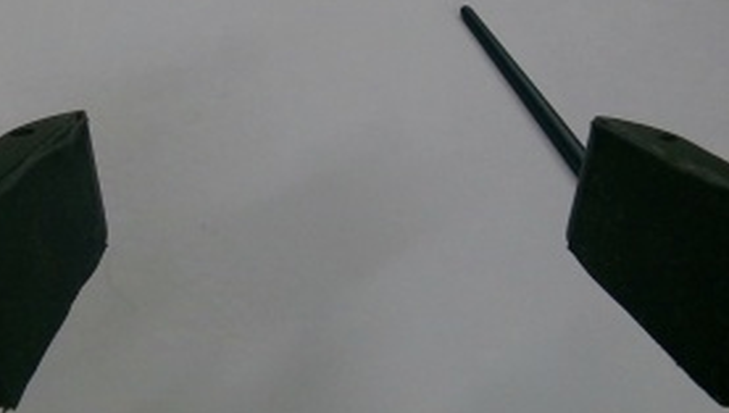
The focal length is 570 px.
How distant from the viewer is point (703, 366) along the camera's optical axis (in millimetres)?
80

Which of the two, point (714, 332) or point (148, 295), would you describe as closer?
point (714, 332)

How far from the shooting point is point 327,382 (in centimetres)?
17.5

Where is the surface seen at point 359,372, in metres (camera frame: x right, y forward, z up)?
(-0.002, 0.179, -0.051)

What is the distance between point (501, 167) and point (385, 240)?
0.195 ft

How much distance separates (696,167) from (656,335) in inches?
0.99

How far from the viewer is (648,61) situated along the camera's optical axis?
0.28 meters

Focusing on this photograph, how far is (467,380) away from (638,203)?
4.43 inches

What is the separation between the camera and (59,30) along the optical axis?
204 mm

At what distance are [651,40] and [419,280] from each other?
17.8 cm

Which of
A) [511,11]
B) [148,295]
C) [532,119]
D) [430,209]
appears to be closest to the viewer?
[148,295]

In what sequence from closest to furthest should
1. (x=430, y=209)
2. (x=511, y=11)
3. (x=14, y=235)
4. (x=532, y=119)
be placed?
1. (x=14, y=235)
2. (x=430, y=209)
3. (x=532, y=119)
4. (x=511, y=11)

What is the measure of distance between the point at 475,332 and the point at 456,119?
85 mm

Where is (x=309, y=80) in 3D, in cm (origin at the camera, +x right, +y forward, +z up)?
(-2.2, 22.3, 5.0)

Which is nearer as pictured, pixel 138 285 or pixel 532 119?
pixel 138 285

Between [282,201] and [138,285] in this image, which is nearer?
[138,285]

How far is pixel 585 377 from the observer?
19.8 cm

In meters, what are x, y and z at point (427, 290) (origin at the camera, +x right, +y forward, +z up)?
(0.021, 0.197, -0.028)

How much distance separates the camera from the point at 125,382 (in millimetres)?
159

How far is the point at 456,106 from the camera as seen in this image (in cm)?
23.6

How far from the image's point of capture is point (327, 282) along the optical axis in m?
0.19

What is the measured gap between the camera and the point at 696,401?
0.20 m

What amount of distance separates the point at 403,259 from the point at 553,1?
159mm
